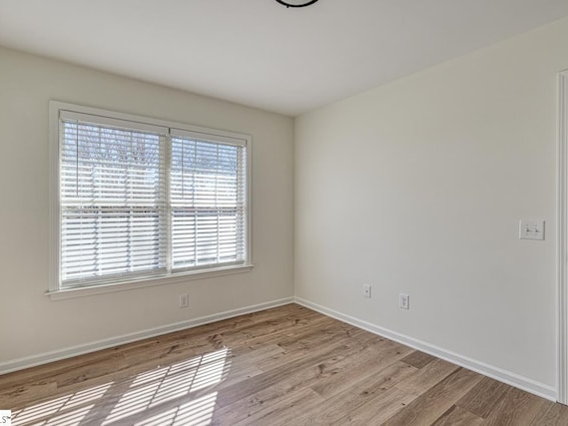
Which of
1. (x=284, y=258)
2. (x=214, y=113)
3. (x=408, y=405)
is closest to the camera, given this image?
(x=408, y=405)

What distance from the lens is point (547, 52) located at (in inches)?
80.6

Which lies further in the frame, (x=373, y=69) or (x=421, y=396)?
(x=373, y=69)

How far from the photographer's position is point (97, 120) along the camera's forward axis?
265 cm

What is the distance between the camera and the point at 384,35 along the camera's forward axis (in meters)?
2.17

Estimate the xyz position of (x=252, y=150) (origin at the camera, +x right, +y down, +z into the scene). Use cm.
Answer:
(-38, -75, 365)

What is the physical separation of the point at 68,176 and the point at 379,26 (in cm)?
265

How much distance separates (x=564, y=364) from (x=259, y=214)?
289 centimetres

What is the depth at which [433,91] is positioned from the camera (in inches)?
104

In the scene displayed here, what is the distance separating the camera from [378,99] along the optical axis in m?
3.08

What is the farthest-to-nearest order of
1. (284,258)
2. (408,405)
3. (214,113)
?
1. (284,258)
2. (214,113)
3. (408,405)

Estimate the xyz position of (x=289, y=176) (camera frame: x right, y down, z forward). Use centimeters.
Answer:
(8, -49, 406)

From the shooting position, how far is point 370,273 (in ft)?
10.4

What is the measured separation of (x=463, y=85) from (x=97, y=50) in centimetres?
287

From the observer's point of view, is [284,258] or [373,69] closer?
[373,69]

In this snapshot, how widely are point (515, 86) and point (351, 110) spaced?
4.88 feet

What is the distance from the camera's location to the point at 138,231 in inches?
114

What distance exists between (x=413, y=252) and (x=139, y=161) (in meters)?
2.68

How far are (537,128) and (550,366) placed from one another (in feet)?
5.18

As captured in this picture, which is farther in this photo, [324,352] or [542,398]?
[324,352]

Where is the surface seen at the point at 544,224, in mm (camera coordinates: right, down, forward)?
(1728, 80, 2059)

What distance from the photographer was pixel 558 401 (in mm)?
1982

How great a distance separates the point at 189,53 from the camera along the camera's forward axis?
2.41m
